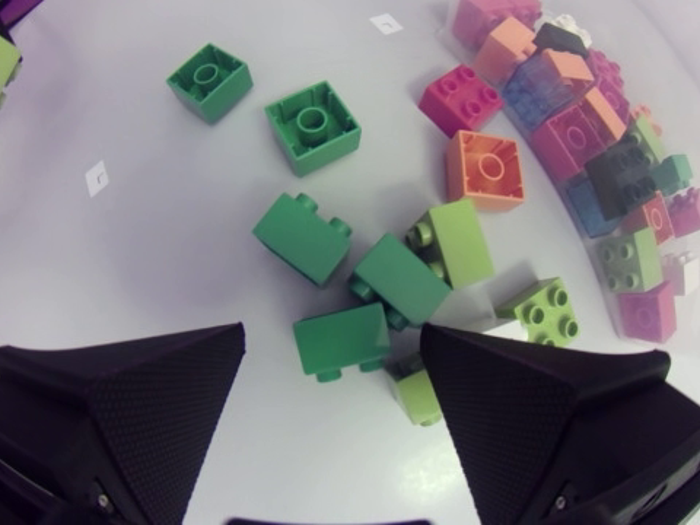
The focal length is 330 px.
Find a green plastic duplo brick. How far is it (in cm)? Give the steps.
Location: (341, 340)
Edge pixels: (300, 354), (387, 334)
Span in pixels = √((387 − 300)² + (354 − 334)²) = 89 px
True span ≈ 3.0 cm
Distance = focal length × true span ÷ span in pixels = 330 × 3.0 ÷ 89 = 11.1 cm
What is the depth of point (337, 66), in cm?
16.7
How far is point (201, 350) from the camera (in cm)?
7.7
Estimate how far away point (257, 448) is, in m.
0.13
